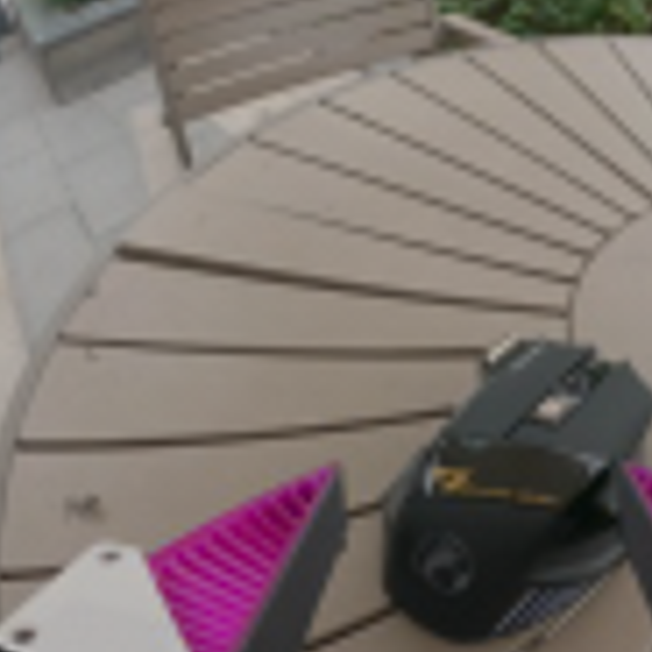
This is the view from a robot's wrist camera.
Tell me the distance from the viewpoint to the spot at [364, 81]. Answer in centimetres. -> ~50.3 cm
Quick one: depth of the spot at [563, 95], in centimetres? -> ~43.9 cm
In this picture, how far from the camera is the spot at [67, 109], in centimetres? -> ~263.9 cm
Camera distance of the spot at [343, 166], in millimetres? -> ~411 mm
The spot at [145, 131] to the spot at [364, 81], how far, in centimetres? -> ~46.0 cm
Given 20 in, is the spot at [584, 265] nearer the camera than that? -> yes
